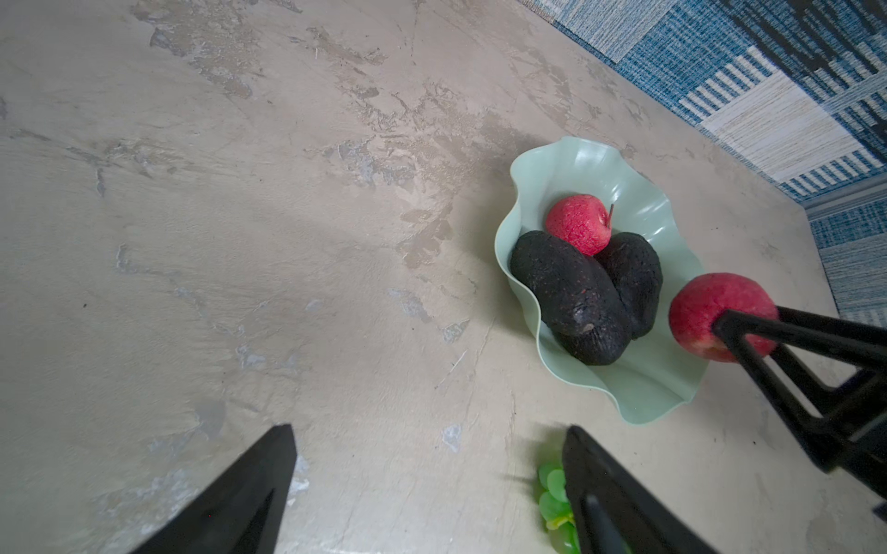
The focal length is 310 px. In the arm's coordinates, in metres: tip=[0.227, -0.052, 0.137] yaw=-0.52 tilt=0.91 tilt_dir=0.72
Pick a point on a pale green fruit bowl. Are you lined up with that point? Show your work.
Pale green fruit bowl: at (654, 379)
Where the gripper would land if lowered vertically: (350, 424)
Offset right in the picture: about 0.242 m
Offset up in the picture: about 0.026 m
Picture right, in the arm's axes = (cos(yaw), sin(yaw)) = (cos(-0.52), sin(-0.52)) = (0.868, -0.497)
Picture up, in the arm's axes = (-sin(yaw), cos(yaw)) = (0.497, 0.868)
Move = offset right * picture right + offset up * picture up = 0.242 * (0.868, -0.497) + 0.026 * (0.497, 0.868) = (0.223, -0.098) m
Target = tip + move = (0.227, -0.052) + (0.223, -0.098) = (0.450, -0.150) m
Length of the move = sqrt(0.223^2 + (-0.098)^2) = 0.244 m
Lined up (within 0.02 m)? 0.244 >= 0.02, so no
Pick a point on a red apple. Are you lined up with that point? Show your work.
Red apple: at (716, 293)
Where the gripper would land if lowered vertically: (350, 424)
Offset right in the picture: about 0.226 m
Offset up in the picture: about 0.075 m
Picture right, in the arm's axes = (cos(yaw), sin(yaw)) = (cos(-0.52), sin(-0.52)) = (0.868, -0.497)
Picture up, in the arm's axes = (-sin(yaw), cos(yaw)) = (0.497, 0.868)
Move = offset right * picture right + offset up * picture up = 0.226 * (0.868, -0.497) + 0.075 * (0.497, 0.868) = (0.233, -0.047) m
Target = tip + move = (0.227, -0.052) + (0.233, -0.047) = (0.460, -0.099) m
Length of the move = sqrt(0.233^2 + (-0.047)^2) = 0.238 m
Lined up (within 0.02 m)? 0.238 >= 0.02, so no
